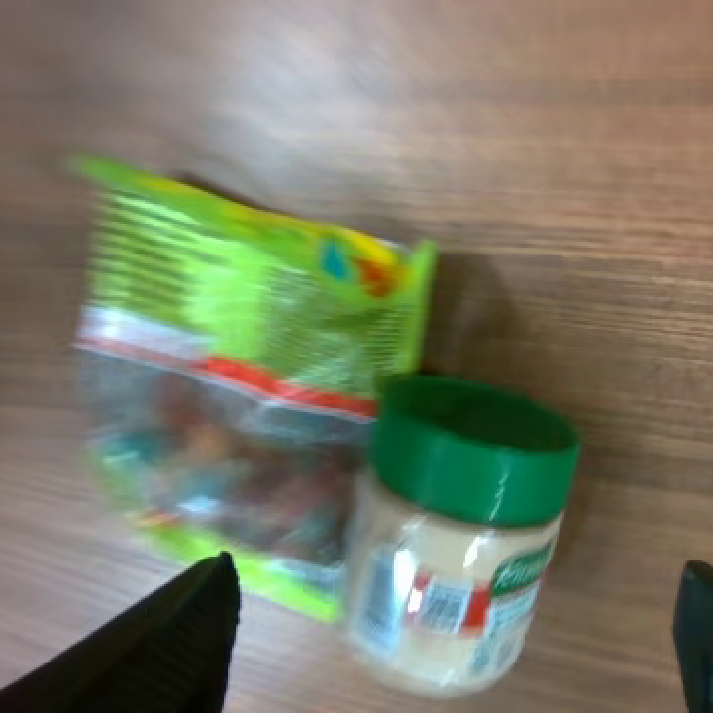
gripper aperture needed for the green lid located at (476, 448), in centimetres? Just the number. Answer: 6.0
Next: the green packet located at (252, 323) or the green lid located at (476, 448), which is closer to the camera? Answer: green lid
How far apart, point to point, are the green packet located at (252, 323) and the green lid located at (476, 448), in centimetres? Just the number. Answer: 10.6
